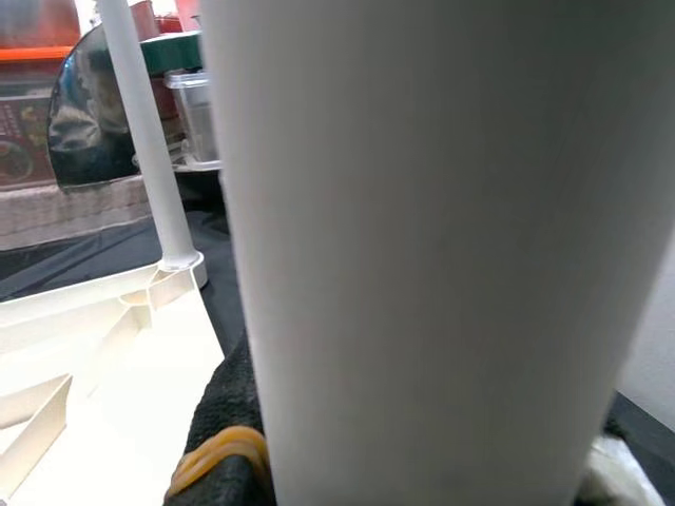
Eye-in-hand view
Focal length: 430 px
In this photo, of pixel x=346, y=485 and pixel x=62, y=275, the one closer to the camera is pixel x=346, y=485.
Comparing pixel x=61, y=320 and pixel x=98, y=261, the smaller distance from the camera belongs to pixel x=61, y=320.
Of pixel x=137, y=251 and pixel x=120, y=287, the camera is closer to pixel x=120, y=287.
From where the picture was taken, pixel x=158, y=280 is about 49 cm away.
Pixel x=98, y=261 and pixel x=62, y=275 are 5 cm apart.
